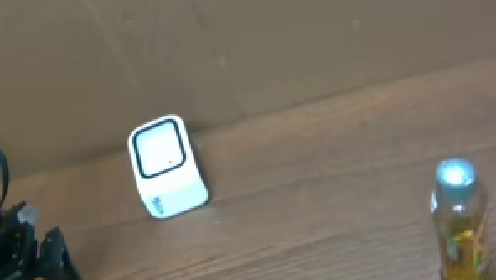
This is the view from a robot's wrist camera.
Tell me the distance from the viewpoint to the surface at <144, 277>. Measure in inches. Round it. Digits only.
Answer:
28
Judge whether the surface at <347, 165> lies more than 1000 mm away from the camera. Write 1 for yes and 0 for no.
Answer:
0
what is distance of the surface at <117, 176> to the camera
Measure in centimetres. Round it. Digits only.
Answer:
88
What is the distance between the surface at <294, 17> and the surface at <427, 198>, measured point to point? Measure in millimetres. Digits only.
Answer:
293
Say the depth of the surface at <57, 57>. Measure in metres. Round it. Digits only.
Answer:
0.81
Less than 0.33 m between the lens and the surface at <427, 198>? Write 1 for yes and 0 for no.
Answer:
0
